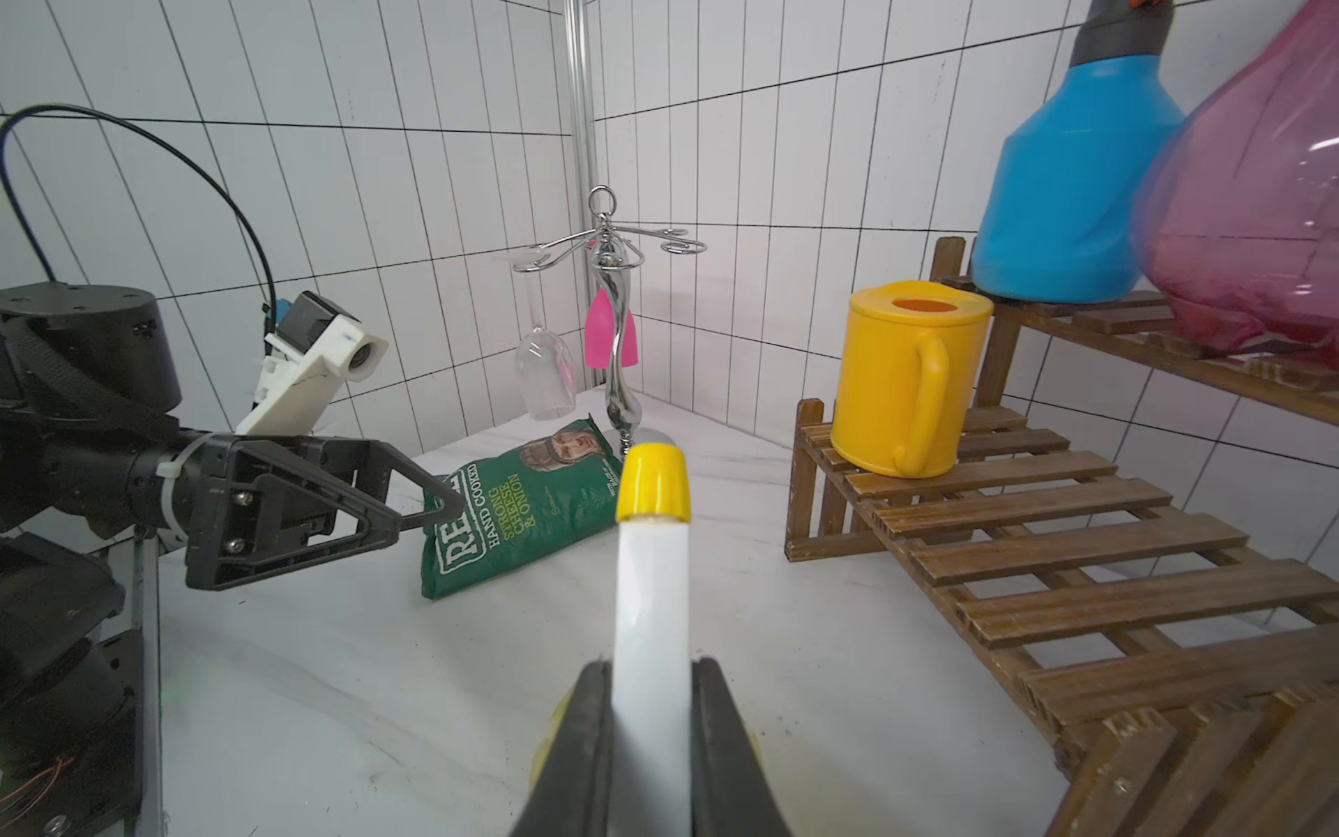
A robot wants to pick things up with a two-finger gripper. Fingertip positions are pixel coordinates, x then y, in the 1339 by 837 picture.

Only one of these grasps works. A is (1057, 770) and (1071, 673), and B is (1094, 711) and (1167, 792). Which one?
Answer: B

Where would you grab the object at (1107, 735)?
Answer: [[1087, 708], [1169, 796]]

